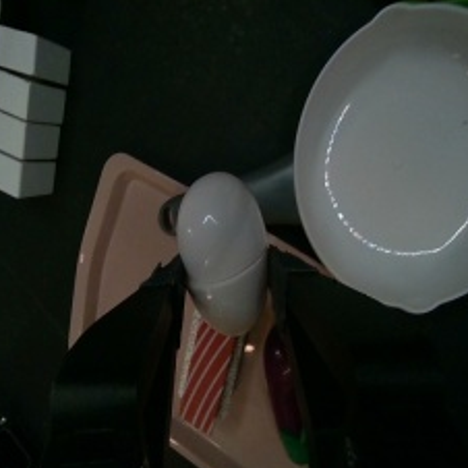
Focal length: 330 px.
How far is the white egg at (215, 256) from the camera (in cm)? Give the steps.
Real size ≈ 3.4 cm
Edge pixels: (184, 264), (268, 243)
Size in the image = √((268 - 184)² + (264 - 243)²) = 87 px
Depth = focal length · real size / size in the image = 330 · 3.4 / 87 = 12.9 cm
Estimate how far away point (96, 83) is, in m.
0.239
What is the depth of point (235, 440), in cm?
23.3
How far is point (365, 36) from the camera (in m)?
0.157
